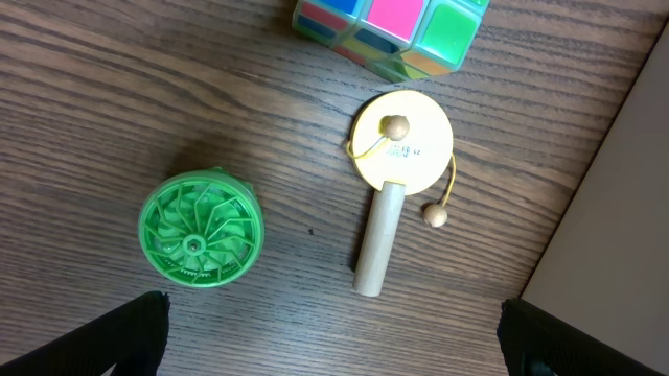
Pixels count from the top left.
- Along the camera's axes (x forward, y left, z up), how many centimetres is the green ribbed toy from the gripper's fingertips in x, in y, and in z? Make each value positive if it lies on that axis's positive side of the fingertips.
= (4.6, 5.5, 1.7)
